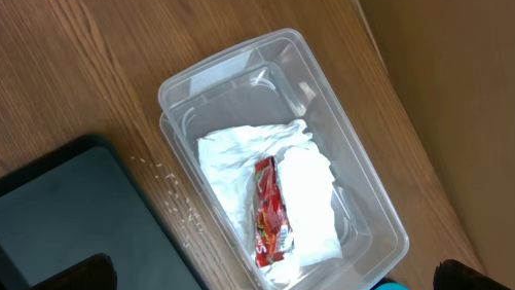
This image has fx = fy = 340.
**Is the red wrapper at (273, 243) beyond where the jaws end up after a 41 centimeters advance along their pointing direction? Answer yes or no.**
no

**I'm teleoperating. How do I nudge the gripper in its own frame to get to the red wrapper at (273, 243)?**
left: 0.4 centimeters, down: 20.5 centimeters, forward: 25.0 centimeters

